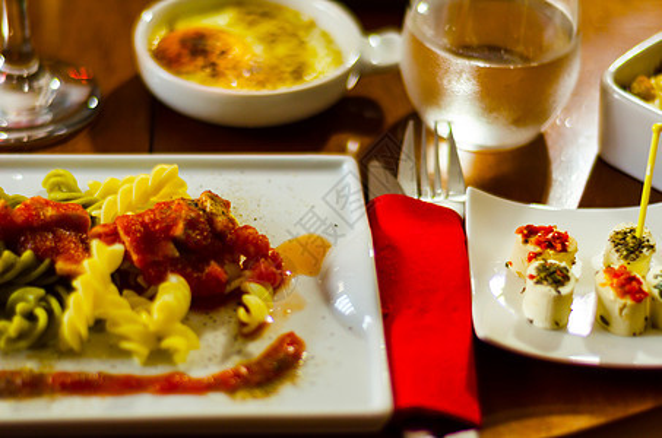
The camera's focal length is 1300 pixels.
A grasp on the green spiral pasta at pixel column 67, row 190 requires a jaw opening of about 16mm.
Measured from the camera, the red cloth napkin is 692mm away.
In camera coordinates, the red pepper garnish at pixel column 544, row 237 has a depth of 712mm.
Along its longest axis, the red pepper garnish at pixel column 544, row 237 measures 30mm.
